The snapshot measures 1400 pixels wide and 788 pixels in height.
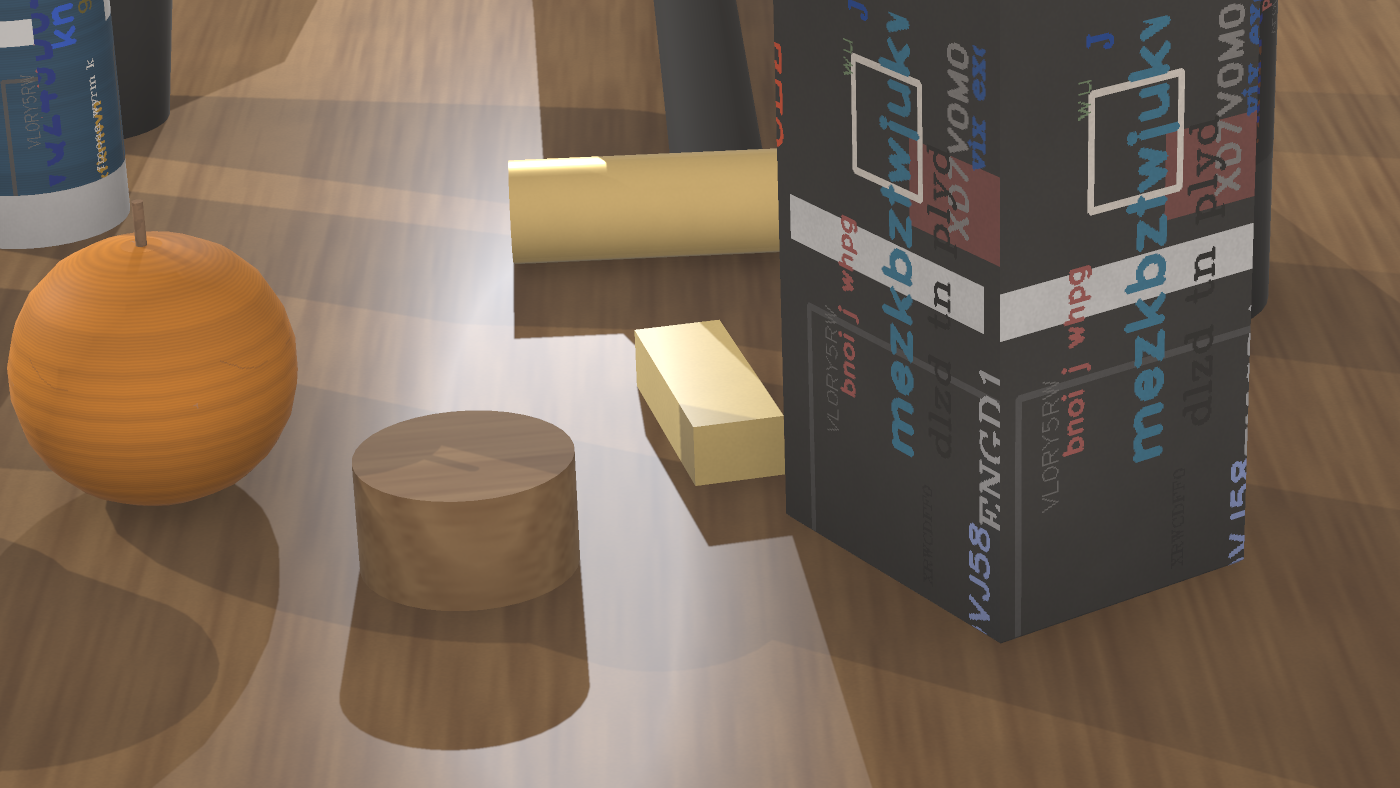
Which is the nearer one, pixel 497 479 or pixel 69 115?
pixel 497 479

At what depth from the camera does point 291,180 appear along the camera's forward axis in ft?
3.284

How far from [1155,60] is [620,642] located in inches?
6.29

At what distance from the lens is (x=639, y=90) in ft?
3.490

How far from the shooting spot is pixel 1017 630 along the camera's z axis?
2.397 ft

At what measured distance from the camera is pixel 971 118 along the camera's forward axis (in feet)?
2.274

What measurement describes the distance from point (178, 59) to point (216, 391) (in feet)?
1.147

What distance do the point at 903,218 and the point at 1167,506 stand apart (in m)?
0.083

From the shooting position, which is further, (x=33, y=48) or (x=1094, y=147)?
(x=33, y=48)

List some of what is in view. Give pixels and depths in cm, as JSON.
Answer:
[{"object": "cylinder", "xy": [466, 510], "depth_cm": 74.3}]

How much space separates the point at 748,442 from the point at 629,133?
0.792 ft

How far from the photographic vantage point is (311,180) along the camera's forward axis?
1.001m

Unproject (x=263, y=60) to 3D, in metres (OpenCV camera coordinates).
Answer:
(-0.133, -0.102, 1.102)

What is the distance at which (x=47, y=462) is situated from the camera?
793 mm

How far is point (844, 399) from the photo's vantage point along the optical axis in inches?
29.80

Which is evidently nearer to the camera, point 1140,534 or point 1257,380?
point 1140,534

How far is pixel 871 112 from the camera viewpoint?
72.2 centimetres

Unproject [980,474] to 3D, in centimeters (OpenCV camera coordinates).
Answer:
(5.6, 1.6, 72.0)
